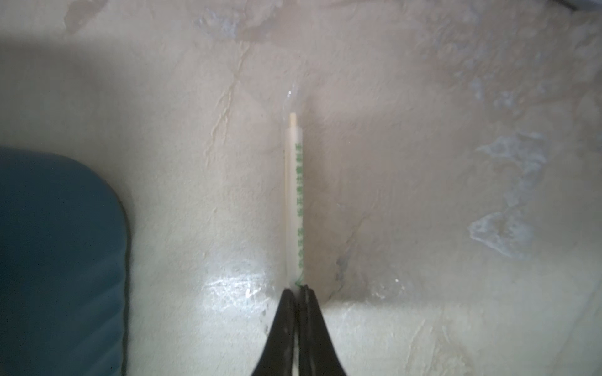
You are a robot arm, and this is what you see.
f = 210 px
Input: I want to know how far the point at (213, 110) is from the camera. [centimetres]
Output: ~11.3 cm
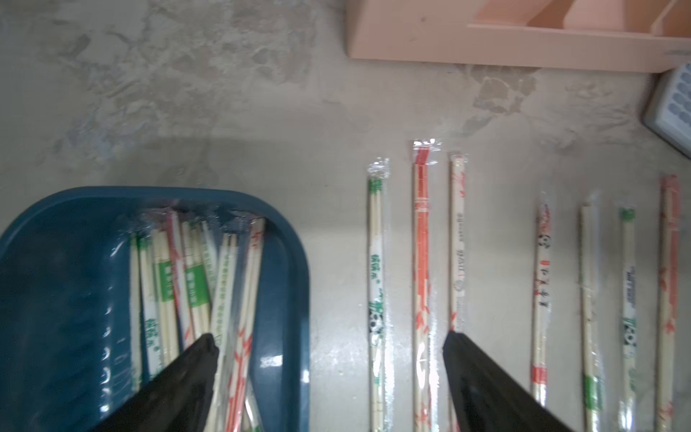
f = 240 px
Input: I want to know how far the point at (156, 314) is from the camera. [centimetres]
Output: ~18.4 cm
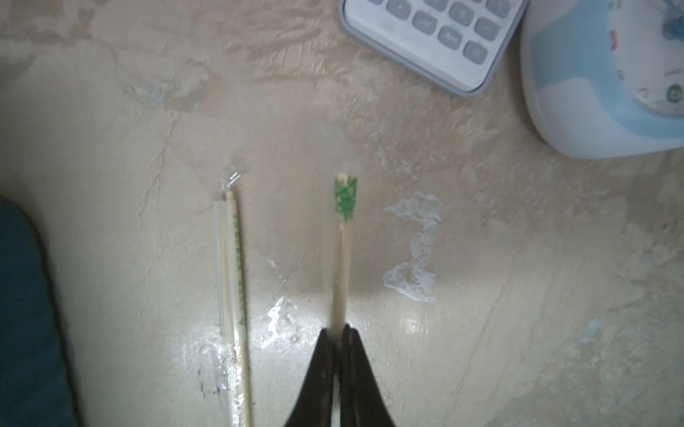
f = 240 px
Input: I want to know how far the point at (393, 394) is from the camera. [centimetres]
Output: ~14.4 cm
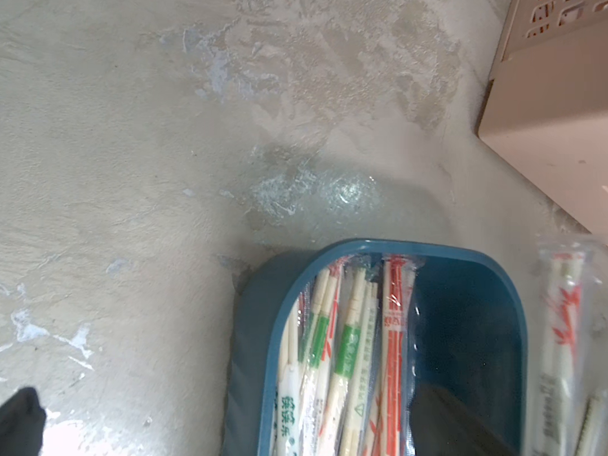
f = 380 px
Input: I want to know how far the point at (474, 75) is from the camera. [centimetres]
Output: ~32.1 cm
